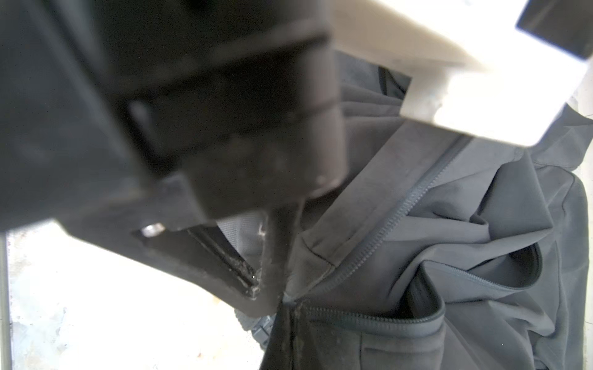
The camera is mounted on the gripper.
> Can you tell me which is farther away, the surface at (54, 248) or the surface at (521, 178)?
The surface at (521, 178)
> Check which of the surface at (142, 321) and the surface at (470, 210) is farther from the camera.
The surface at (470, 210)
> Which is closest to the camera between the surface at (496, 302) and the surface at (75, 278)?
The surface at (75, 278)
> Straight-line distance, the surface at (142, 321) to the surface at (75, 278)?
5.7 cm
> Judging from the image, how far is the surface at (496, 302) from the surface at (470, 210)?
8.6 cm
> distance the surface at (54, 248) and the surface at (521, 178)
42.7 cm
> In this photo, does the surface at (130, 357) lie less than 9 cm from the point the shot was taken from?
No
